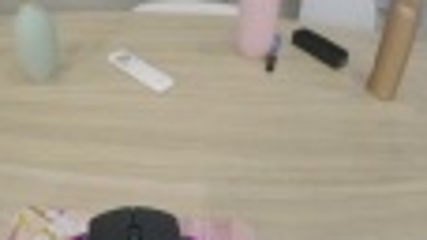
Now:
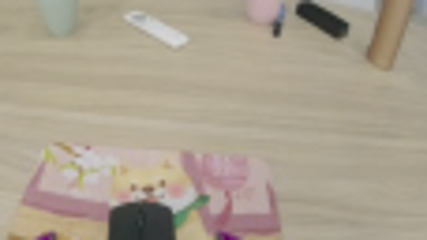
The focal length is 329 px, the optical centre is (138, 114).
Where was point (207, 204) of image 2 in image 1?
out of view
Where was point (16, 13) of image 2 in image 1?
[0, 53]
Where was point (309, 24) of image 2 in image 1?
[305, 54]
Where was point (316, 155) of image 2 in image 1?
[308, 212]
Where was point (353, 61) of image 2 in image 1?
[353, 95]
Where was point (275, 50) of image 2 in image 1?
[268, 89]
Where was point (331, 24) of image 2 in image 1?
[328, 53]
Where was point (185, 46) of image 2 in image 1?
[170, 91]
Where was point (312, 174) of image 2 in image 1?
[303, 234]
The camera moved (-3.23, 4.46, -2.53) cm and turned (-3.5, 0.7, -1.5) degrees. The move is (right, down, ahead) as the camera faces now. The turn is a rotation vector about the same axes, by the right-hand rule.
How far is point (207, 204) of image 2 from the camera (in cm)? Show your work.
In image 1: out of view, so can't triangulate
Depth by eye ~ 30.8 cm
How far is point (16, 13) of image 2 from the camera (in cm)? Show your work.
In image 1: (0, 53)
Lens distortion: too large to triangulate
Depth by eye ~ 65.3 cm
